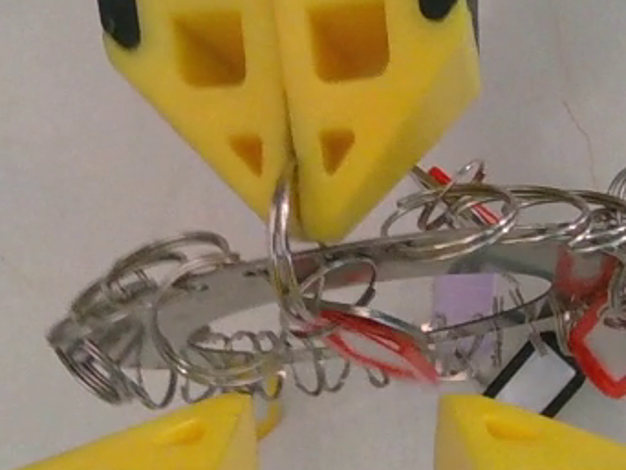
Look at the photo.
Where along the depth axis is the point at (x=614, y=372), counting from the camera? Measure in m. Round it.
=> 0.25 metres
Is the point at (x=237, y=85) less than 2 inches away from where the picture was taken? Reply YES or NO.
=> NO
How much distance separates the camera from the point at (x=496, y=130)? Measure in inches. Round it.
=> 11 inches
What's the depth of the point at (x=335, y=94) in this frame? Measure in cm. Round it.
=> 9 centimetres
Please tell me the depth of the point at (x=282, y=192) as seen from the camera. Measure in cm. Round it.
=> 10 centimetres
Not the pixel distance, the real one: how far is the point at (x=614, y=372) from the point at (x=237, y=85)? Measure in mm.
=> 199 millimetres
